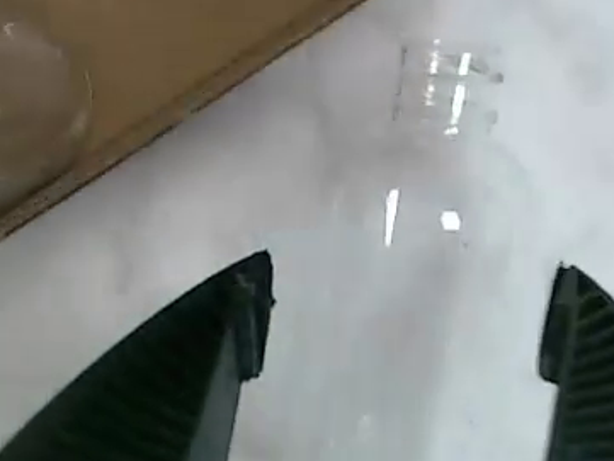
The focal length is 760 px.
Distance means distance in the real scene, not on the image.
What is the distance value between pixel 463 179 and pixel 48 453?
10.2 centimetres

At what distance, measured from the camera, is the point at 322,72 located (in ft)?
0.523

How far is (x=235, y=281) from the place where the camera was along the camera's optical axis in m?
0.129

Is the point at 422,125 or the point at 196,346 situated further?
the point at 422,125

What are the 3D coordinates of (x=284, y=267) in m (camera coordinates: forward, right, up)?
(0.172, -0.005, -0.008)

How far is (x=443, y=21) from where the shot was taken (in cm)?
15.4

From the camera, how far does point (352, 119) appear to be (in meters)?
0.161

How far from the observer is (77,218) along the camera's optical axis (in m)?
0.174

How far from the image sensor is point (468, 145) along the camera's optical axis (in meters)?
0.160

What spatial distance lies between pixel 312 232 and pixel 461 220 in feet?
0.107

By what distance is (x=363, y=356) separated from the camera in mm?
176

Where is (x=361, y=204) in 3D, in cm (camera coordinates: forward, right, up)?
(16.6, 1.2, 0.6)

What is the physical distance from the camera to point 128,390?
0.340 ft

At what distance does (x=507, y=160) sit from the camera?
160 mm

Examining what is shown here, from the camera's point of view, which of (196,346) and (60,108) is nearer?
(196,346)

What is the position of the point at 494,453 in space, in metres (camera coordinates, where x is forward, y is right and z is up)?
(0.178, 0.043, -0.051)

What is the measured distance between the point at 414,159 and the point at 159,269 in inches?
2.47

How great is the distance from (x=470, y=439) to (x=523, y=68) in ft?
0.279

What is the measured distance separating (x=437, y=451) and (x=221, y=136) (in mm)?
88

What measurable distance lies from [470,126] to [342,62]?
0.098 ft
